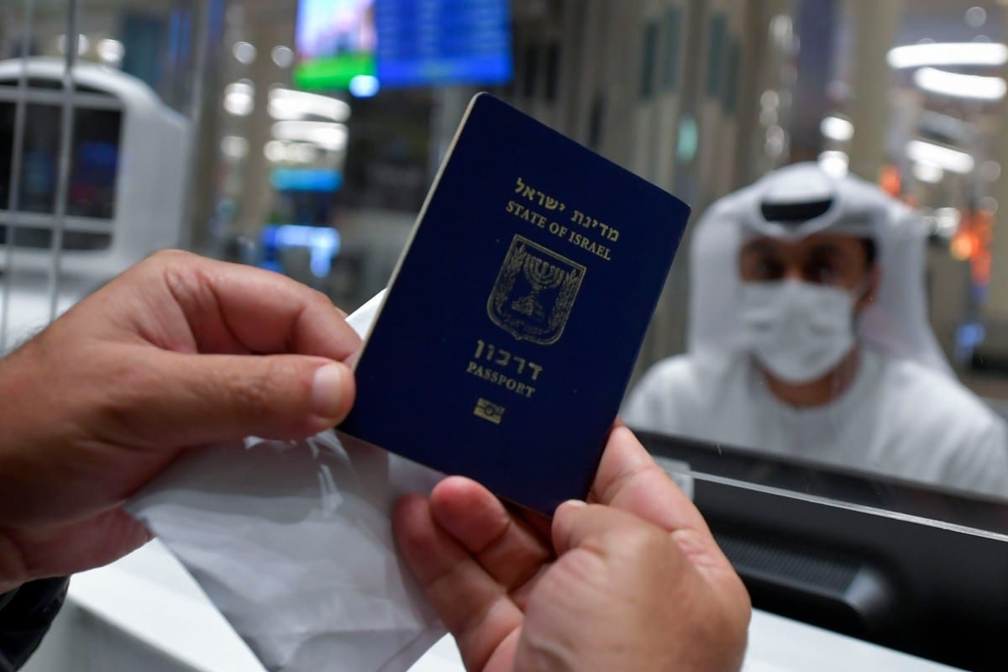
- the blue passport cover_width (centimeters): 9.0
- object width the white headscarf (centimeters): 26.0
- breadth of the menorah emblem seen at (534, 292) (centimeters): 2.9
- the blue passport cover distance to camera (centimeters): 45.5
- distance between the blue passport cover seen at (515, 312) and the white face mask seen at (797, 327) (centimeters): 90.8
